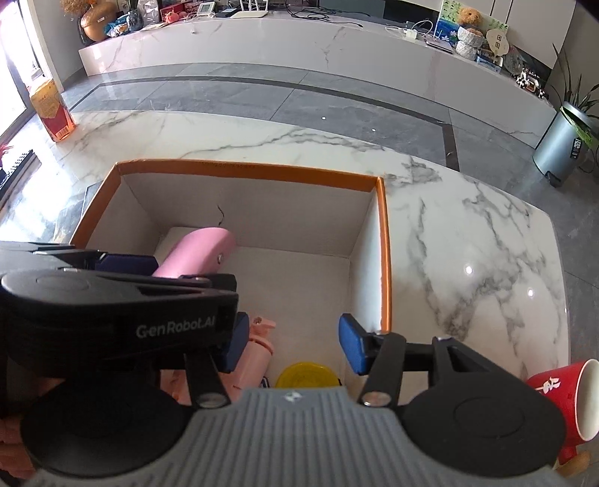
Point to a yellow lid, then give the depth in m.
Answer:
[307,374], 0.200 m

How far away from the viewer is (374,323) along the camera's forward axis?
0.475ft

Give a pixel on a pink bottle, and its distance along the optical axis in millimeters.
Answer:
(256, 356), 196 millimeters

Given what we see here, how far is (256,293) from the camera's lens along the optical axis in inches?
9.98

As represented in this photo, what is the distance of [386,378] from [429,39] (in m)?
1.59

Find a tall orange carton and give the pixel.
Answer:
(52, 108)

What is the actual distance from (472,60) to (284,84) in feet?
3.23

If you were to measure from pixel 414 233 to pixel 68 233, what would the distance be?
413mm

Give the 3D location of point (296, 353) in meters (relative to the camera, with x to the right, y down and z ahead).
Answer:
(0.001, 0.085, 0.227)

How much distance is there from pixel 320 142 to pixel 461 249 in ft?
0.76

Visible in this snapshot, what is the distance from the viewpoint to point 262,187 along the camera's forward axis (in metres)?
0.20

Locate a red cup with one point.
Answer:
(558, 396)

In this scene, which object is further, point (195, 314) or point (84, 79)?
point (84, 79)

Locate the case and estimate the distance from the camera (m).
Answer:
[198,252], 0.153 m

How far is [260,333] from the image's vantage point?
212 millimetres

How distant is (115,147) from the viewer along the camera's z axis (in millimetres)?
373

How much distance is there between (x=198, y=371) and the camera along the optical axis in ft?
0.23

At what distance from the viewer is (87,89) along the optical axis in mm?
1419

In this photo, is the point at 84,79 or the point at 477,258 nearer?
the point at 477,258

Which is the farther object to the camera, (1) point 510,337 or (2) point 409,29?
(2) point 409,29

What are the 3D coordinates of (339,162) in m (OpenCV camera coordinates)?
(0.057, -0.115, 0.345)

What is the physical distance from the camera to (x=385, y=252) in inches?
5.86
